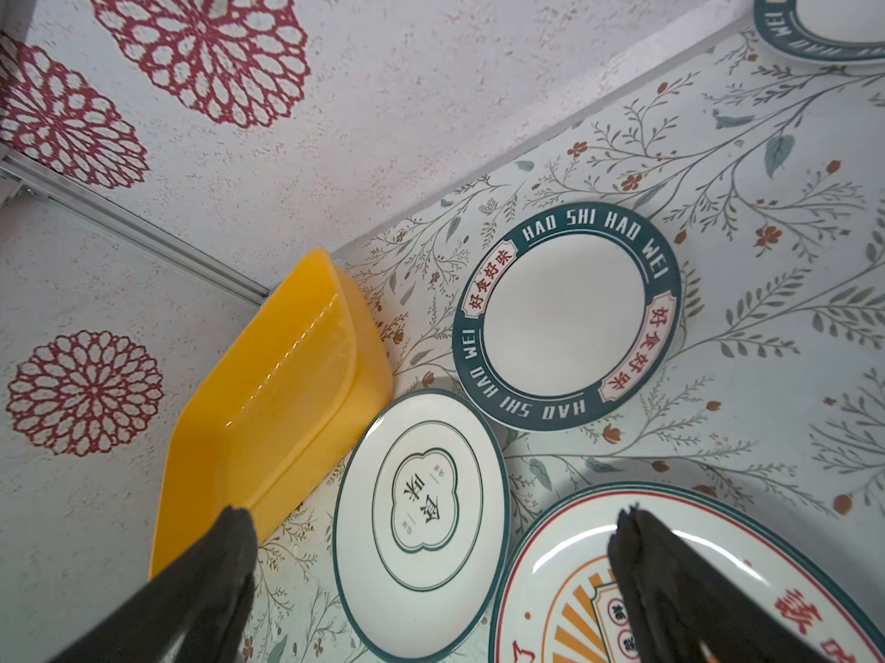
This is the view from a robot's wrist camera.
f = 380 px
Input: Is less or more of the yellow plastic bin near column 287, row 402 found on the photo's left half than on its right half?
Output: More
Input: If you faced the camera, which of your ears, right or left, would be farther from the yellow plastic bin near column 287, row 402?
Output: Left
